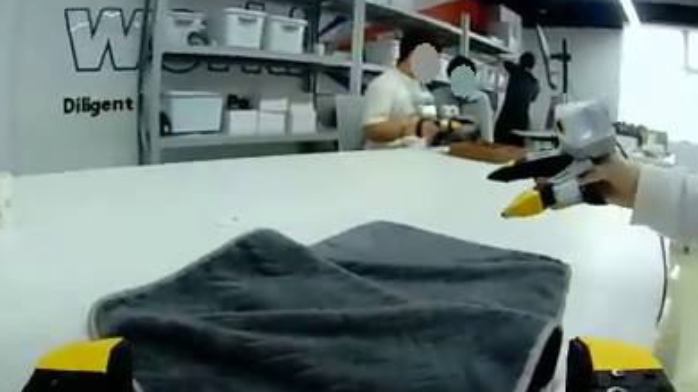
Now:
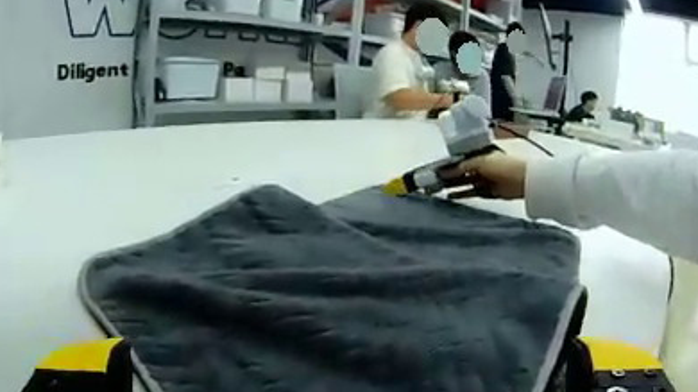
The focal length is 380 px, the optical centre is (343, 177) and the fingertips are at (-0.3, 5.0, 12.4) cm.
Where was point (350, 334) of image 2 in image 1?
[333, 371]
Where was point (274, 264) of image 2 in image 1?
[267, 305]
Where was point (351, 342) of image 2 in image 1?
[334, 378]
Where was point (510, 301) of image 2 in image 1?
[486, 339]
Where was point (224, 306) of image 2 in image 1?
[220, 346]
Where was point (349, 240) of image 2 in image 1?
[337, 281]
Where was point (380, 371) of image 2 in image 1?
out of view
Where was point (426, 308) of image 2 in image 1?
[406, 346]
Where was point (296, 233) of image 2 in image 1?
[288, 275]
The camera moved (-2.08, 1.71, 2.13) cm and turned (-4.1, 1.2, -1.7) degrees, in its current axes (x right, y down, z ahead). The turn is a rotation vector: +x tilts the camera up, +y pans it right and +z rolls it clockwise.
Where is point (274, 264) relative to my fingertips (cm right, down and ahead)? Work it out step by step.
Same point in image 1: (267, 305)
Lens distortion: too large to triangulate
Depth by eye ≈ 30.3 cm
Right of the camera ≈ -5.6 cm
Down from the camera ≈ 7.1 cm
From the fingertips = (right, down, depth) − fingertips = (-5.6, 7.1, 30.3) − (-0.3, 5.0, 12.4) = (-5.3, 2.1, 17.9) cm
Between the fingers? no
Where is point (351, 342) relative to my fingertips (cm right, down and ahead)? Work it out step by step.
Same point in image 1: (334, 378)
Lens distortion: too large to triangulate
Depth by eye ≈ 21.2 cm
Right of the camera ≈ 0.5 cm
Down from the camera ≈ 9.9 cm
From the fingertips = (right, down, depth) − fingertips = (0.5, 9.9, 21.2) − (-0.3, 5.0, 12.4) = (0.8, 4.9, 8.8) cm
Between the fingers? no
